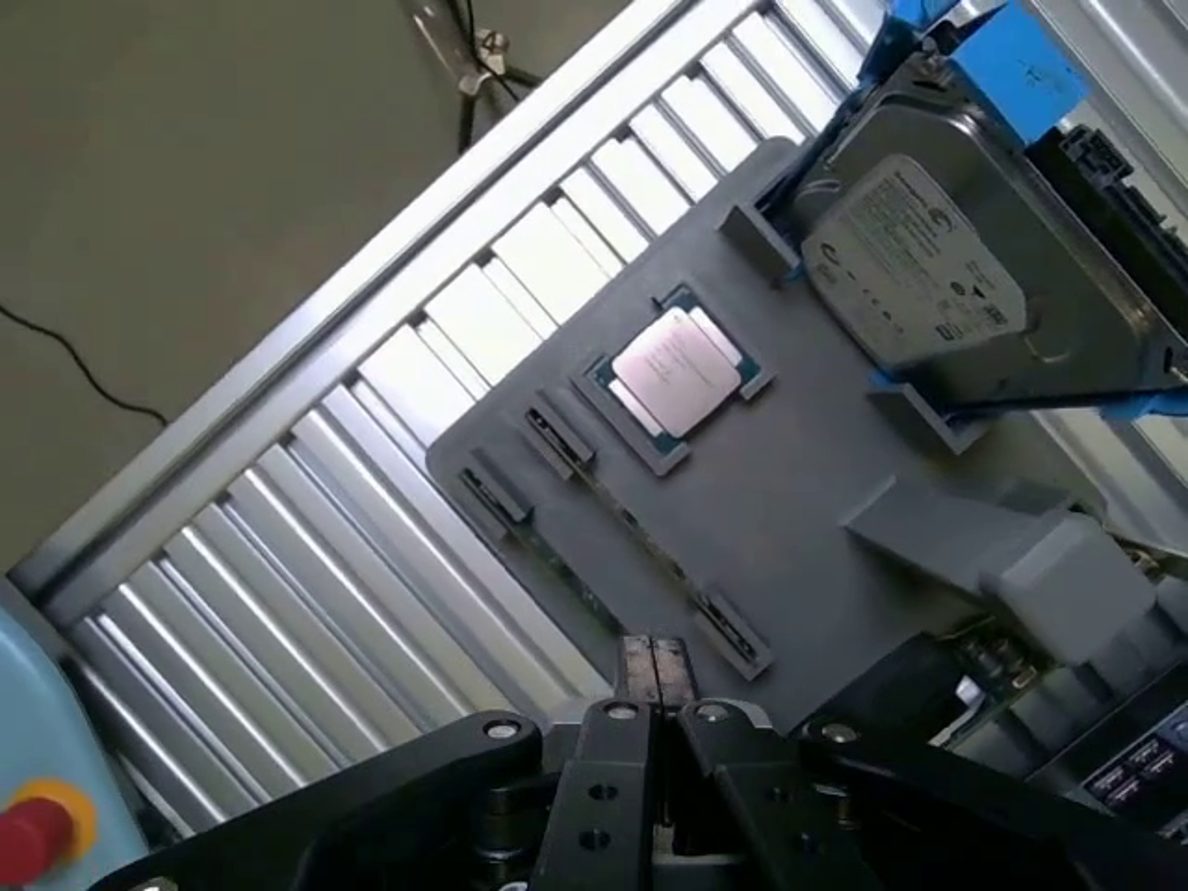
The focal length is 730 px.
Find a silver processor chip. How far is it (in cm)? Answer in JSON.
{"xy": [678, 370], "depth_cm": 29.5}
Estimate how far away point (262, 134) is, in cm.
118.3
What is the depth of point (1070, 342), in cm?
18.6
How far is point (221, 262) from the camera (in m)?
1.194
